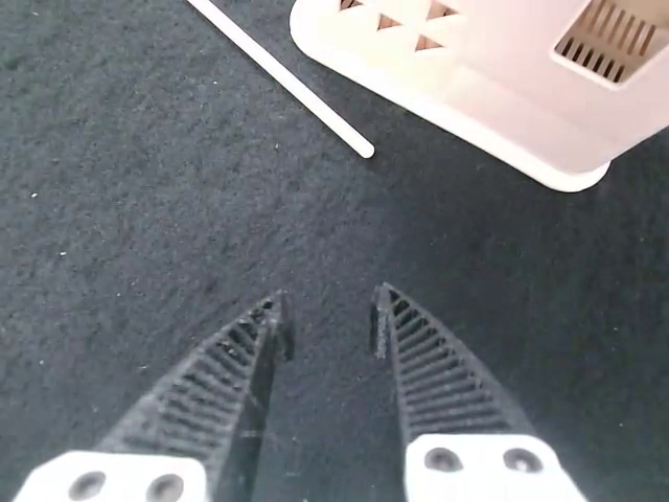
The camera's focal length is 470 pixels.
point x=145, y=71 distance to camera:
19 cm
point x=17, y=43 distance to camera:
19 cm
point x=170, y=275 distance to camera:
17 cm
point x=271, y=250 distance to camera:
17 cm
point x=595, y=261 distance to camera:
18 cm
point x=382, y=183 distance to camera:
18 cm
